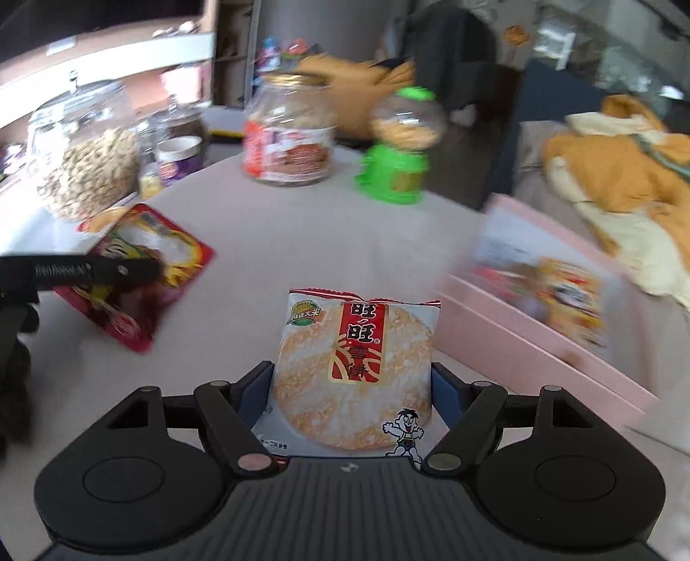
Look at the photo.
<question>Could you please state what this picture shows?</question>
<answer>The picture shows a black gripper at a packaged rice cracker, with jars, snack packets and a pink box on a table behind it.</answer>
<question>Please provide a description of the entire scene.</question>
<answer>A wrapped rice cracker is positioned between the jaws of a black gripper above a pale table. Several jars, a green-based dispenser, a red and yellow packet and a pink box containing packets are arranged around it. The background is an indoor area with shelving and yellow and white fabric.</answer>
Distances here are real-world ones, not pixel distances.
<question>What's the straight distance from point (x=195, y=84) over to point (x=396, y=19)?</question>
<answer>approximately 385.2 centimetres</answer>
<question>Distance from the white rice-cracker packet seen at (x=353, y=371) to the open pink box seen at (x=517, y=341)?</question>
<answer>approximately 14.6 centimetres</answer>
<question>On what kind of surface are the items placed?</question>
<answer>The items are placed on a pale, smooth tabletop.</answer>
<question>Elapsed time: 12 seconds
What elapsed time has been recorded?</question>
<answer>12 seconds</answer>
